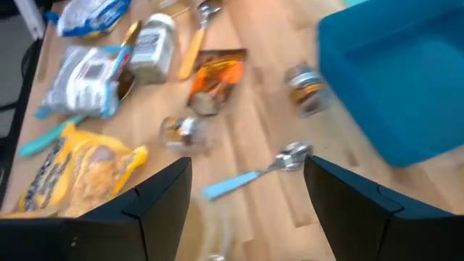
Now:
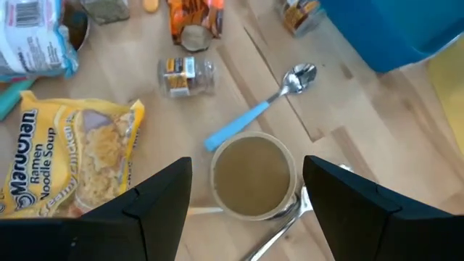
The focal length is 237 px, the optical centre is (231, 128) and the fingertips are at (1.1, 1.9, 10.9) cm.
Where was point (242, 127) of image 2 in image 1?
[226, 190]
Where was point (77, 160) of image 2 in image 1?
[74, 183]
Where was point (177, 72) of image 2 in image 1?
[175, 128]
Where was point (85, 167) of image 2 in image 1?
[76, 191]
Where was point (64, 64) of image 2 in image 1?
[104, 108]
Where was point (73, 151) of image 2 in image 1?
[74, 175]
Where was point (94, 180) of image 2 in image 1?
[78, 204]
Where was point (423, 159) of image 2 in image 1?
out of view
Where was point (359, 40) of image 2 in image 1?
[367, 128]
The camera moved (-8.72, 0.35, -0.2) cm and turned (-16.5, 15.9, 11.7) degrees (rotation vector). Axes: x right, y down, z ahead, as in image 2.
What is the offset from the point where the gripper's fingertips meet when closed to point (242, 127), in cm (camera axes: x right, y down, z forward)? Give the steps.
In image 1: (226, 190)
Lens distortion: small
Corrected for the turn = (226, 190) rotated by (16.5, -15.9, -11.7) degrees = (165, 128)
Parallax in x = 165 - 242 = -77 px
Pixels from centre = 165 - 231 = -66 px
Depth = (focal length × move right - pixels from centre × move ahead) / parallax = (237 × (-8.72) - (-66) × (-0.2)) / (-77) = (-2066.64 - 13.2) / (-77) = -2079.84 / (-77) = 27.0 cm
Right of the camera = (x - centre x) × depth / focal length = (242 - 231) × 27.0 / 237 = 1.3 cm
Down from the camera = (y - centre y) × depth / focal length = (127 - 128) × 27.0 / 237 = -0.1 cm
Offset = (right, down, depth) - fingertips = (1.3, -0.1, 27.0) - (1.1, 1.9, 10.9) = (0.2, -2.0, 16.1) cm
Would closing now pinch that exact spot? no
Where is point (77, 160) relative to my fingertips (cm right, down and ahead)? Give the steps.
In image 1: (74, 183)
Lens distortion: small
Corrected for the turn = (74, 183) rotated by (16.5, -15.9, -11.7) degrees = (-20, 163)
Parallax in x = -20 - 77 = -97 px
Pixels from centre = -20 - 231 = -251 px
Depth = (focal length × move right - pixels from centre × move ahead) / parallax = (237 × (-8.72) - (-251) × (-0.2)) / (-97) = (-2066.64 - 50.2) / (-97) = -2116.84 / (-97) = 21.8 cm
Right of the camera = (x - centre x) × depth / focal length = (77 - 231) × 21.8 / 237 = -14.2 cm
Down from the camera = (y - centre y) × depth / focal length = (160 - 128) × 21.8 / 237 = 2.9 cm
Offset = (right, down, depth) - fingertips = (-14.2, 2.9, 21.8) - (1.1, 1.9, 10.9) = (-15.3, 1.0, 10.9) cm
Would closing now pinch that exact spot? no
